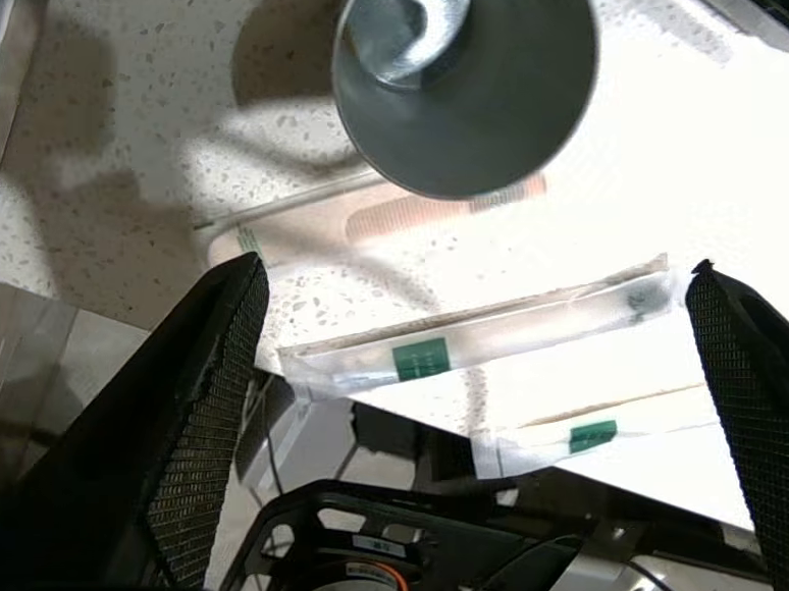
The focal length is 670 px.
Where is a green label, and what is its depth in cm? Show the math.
Position in the image: (423, 360)
Edges: (396, 366), (447, 353)
Apparent size = √((447 − 396)² + (366 − 353)²) = 53 px
Real size ≈ 2.8 cm
Depth = focal length × real size ÷ apparent size = 670 × 2.8 ÷ 53 = 35.4 cm
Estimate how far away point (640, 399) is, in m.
0.408
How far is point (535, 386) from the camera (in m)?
0.391
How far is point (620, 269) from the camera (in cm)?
36.4
